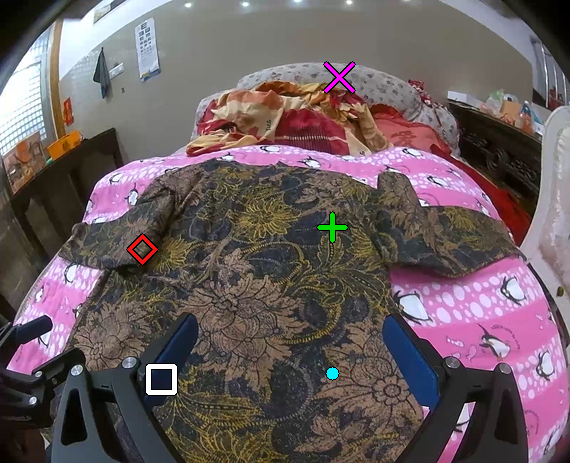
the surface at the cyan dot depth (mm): 169
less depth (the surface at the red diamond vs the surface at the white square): surface at the white square
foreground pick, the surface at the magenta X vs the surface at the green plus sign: surface at the green plus sign
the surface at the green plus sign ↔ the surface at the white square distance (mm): 264
